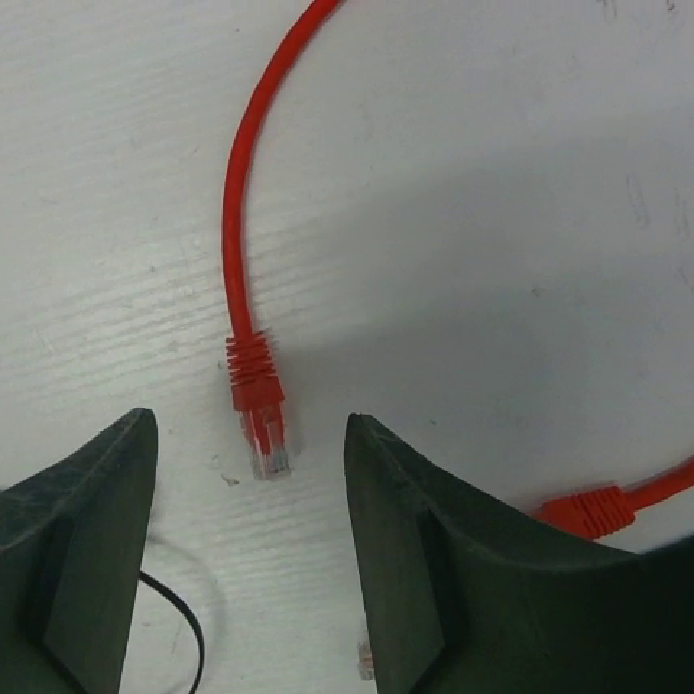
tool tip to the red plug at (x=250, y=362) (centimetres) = 3.8
